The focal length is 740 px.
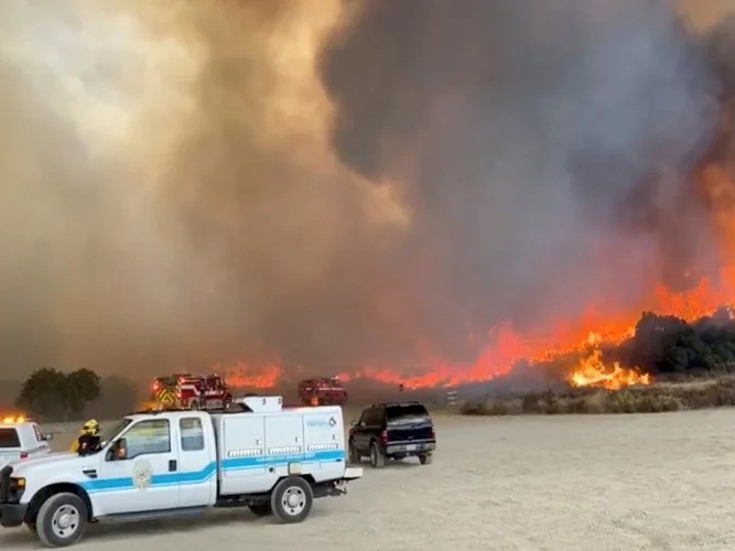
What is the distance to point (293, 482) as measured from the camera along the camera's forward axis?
13098 millimetres

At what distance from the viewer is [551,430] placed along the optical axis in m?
30.3

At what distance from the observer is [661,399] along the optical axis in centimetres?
3758

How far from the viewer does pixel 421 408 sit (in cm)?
2261

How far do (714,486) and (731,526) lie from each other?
374 centimetres

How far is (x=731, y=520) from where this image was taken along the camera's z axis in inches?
419

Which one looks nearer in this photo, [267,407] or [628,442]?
[267,407]

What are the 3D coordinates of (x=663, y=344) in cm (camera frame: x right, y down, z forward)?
(2001, 465, 4939)

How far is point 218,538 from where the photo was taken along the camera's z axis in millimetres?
11883

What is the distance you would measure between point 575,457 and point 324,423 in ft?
31.2

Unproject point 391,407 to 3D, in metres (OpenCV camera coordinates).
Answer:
(0.75, 4.03, 22.66)

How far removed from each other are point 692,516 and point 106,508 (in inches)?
360

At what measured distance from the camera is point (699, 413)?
31998mm

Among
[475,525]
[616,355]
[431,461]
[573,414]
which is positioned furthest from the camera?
[616,355]

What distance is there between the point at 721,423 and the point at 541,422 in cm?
1058

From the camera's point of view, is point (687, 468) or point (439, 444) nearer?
point (687, 468)

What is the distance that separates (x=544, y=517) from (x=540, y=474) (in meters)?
5.58

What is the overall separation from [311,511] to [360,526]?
81.4 inches

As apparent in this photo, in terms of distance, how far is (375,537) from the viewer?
11.2 metres

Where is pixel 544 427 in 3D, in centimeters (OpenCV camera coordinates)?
(787, 672, 3263)

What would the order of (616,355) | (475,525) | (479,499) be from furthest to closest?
(616,355) → (479,499) → (475,525)

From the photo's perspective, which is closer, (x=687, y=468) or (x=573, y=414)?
(x=687, y=468)

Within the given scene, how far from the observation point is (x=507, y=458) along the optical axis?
2103 centimetres
